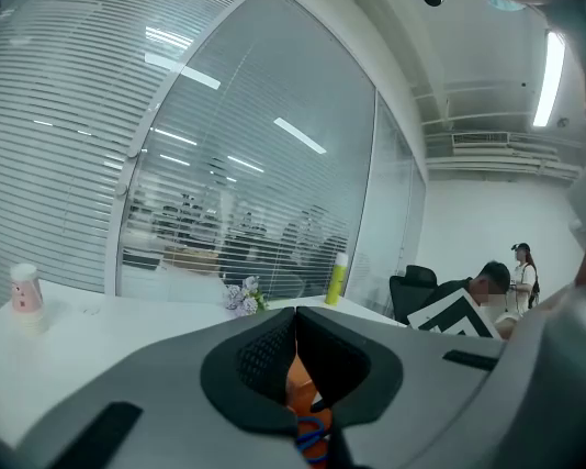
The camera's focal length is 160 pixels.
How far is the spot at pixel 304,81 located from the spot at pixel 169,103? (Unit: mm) ~580 millimetres
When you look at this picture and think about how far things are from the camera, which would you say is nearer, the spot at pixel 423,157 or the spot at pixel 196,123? the spot at pixel 196,123
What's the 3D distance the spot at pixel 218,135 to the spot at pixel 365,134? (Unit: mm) ~923 millimetres
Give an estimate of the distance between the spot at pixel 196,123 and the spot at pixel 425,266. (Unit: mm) ~3170 millimetres
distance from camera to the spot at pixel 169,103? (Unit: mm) ~319 millimetres
